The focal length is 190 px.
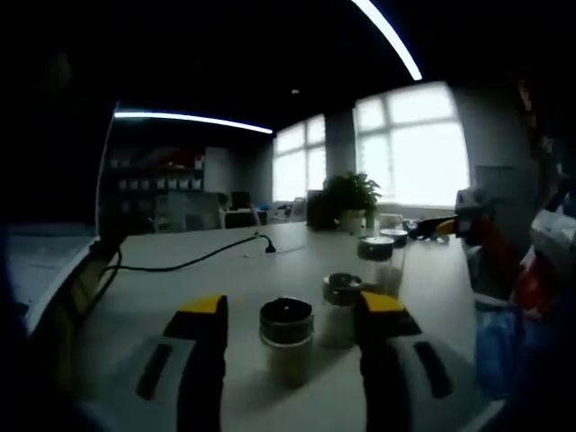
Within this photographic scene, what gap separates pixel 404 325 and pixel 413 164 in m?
2.654

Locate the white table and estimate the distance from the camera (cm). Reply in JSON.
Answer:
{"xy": [179, 297], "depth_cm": 27.6}

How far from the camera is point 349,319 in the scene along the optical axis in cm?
18.2

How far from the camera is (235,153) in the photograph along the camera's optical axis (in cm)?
526.3

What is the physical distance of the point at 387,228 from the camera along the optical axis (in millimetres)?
1204

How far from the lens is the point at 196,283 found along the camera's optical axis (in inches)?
13.56

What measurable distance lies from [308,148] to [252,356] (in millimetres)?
3803

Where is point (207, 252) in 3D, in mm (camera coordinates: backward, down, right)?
(-586, 132, -291)

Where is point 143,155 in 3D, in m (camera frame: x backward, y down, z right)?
(-3.486, -1.483, -3.794)

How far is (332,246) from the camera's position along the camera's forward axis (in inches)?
28.91

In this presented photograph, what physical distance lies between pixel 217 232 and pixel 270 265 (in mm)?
608

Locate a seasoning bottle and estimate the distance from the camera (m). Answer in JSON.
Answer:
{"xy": [286, 338], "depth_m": 0.118}

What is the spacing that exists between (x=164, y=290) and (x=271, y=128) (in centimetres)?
437.0

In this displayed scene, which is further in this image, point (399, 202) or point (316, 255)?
point (399, 202)

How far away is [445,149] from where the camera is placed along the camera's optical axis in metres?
1.688

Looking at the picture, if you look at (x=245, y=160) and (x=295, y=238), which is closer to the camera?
(x=295, y=238)

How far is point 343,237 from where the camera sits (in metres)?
0.921

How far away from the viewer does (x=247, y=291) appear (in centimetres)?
33.9

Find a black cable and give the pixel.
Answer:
(179, 265)

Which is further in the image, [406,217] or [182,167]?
[182,167]
